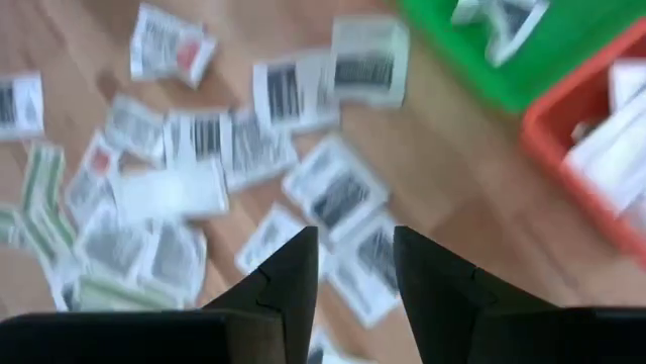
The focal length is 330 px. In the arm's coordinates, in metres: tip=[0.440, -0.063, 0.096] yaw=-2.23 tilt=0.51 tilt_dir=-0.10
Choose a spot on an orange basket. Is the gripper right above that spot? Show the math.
Orange basket: at (583, 109)
Where the gripper would land: (391, 223)
Offset right in the image ~ 0.103 m
Offset up in the image ~ 0.063 m
Image right, in the arm's axes = (cos(yaw), sin(yaw)) = (cos(-2.23), sin(-2.23)) = (-0.612, -0.790)
Image up, in the arm's axes = (-sin(yaw), cos(yaw)) = (0.790, -0.612)
Move = offset right * image right + offset up * image up = 0.103 * (-0.612, -0.790) + 0.063 * (0.790, -0.612) = (-0.013, -0.120) m
Goal = tip + move = (0.440, -0.063) + (-0.013, -0.120) = (0.427, -0.183) m
Distance to move = sqrt((-0.013)**2 + (-0.120)**2) = 0.121 m
Lined up (within 0.02 m)? 0.121 >= 0.02, so no
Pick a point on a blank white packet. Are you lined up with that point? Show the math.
Blank white packet: at (370, 36)
Where the gripper would land: (391, 223)
Offset right in the image ~ -0.011 m
Offset up in the image ~ 0.119 m
Image right, in the arm's axes = (cos(yaw), sin(yaw)) = (cos(-2.23), sin(-2.23)) = (-0.612, -0.790)
Image up, in the arm's axes = (-sin(yaw), cos(yaw)) = (0.790, -0.612)
Move = offset right * image right + offset up * image up = -0.011 * (-0.612, -0.790) + 0.119 * (0.790, -0.612) = (0.101, -0.064) m
Goal = tip + move = (0.440, -0.063) + (0.101, -0.064) = (0.541, -0.127) m
Distance to move = sqrt(0.101**2 + (-0.064)**2) = 0.120 m
Lined up (within 0.02 m)? 0.120 >= 0.02, so no
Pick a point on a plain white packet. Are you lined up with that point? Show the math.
Plain white packet: at (21, 86)
Where the gripper would land: (391, 223)
Offset right in the image ~ -0.303 m
Offset up in the image ~ 0.109 m
Image right, in the arm's axes = (cos(yaw), sin(yaw)) = (cos(-2.23), sin(-2.23)) = (-0.612, -0.790)
Image up, in the arm's axes = (-sin(yaw), cos(yaw)) = (0.790, -0.612)
Move = offset right * image right + offset up * image up = -0.303 * (-0.612, -0.790) + 0.109 * (0.790, -0.612) = (0.272, 0.173) m
Goal = tip + move = (0.440, -0.063) + (0.272, 0.173) = (0.712, 0.110) m
Distance to move = sqrt(0.272**2 + 0.173**2) = 0.322 m
Lined up (within 0.02 m)? 0.322 >= 0.02, so no
